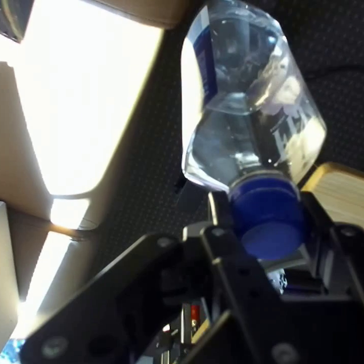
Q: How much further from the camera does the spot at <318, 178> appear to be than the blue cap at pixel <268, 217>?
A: 28.5 centimetres
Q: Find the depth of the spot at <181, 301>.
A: 12.2 centimetres
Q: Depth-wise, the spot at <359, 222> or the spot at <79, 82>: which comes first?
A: the spot at <359, 222>
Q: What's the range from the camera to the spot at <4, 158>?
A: 73.2 centimetres
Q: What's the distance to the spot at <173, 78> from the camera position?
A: 111.2 centimetres
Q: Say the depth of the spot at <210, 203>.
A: 16.1 centimetres
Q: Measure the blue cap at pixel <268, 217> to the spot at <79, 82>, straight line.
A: 56.6 centimetres
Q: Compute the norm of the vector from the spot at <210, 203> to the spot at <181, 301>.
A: 5.1 centimetres
